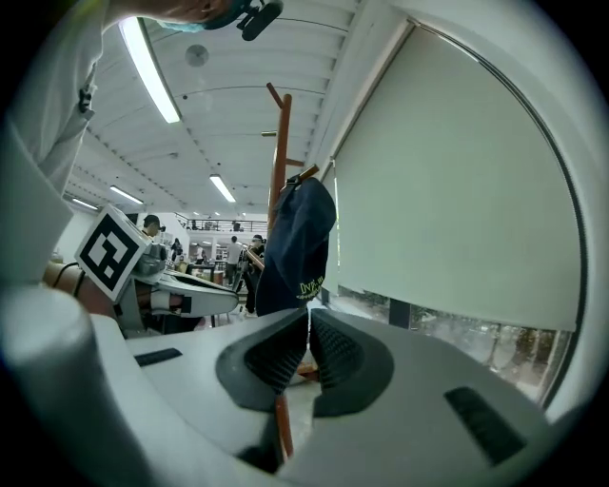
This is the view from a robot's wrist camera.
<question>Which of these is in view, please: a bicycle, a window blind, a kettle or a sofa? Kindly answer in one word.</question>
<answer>Blind</answer>
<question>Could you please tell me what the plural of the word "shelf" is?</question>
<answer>The plural of "shelf" is "shelves".</answer>
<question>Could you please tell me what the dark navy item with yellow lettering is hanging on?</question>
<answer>It is hanging on a wooden coat stand.</answer>
<question>Of the two, the point seen at (296, 247) and the spot at (333, 285), which one is farther back?</question>
<answer>the spot at (333, 285)</answer>
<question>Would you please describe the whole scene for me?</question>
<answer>This is a wide, fisheye view of a bright indoor space with a white ceiling and long strip lights. A gripper's jaws are in the foreground, with a wooden stand holding a dark navy item beyond them and a large pale blind over a window on the right. Several people can be seen in the background on the left, and part of a person is close by at the upper left.</answer>
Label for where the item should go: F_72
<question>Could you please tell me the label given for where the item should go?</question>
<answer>The label is F_72.</answer>
